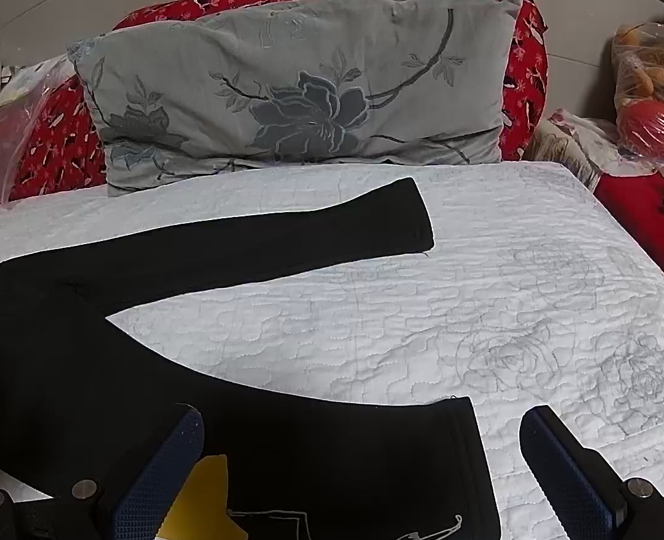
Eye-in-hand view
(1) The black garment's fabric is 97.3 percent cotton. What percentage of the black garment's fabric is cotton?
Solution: The black garment's fabric is 97.3 percent cotton.
(2) Measure how far the spot at (203, 508) and the pants at (116, 359) are from each other. Tell me briefly.
Solution: Roughly 139 mm.
(3) Estimate, in the real 3D scene, the distance from the spot at pixel (424, 108) to the spot at pixel (276, 190). Tell me briefly.
Solution: Around 228 mm.
(4) For the spot at (203, 508) and the spot at pixel (276, 190), whose distance to the camera is larger? Tell me briefly.
Solution: The spot at pixel (276, 190) sits farther back.
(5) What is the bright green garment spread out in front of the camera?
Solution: The garment spread out there is black, not bright green.
(6) which is nearer, the pants at (116, 359) or the spot at pixel (637, 184)
Tell me briefly.
Solution: I'd say the pants at (116, 359).
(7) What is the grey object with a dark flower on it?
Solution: It is a pillow with a floral design.
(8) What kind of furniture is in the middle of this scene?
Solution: It is a bed with a white quilted cover.
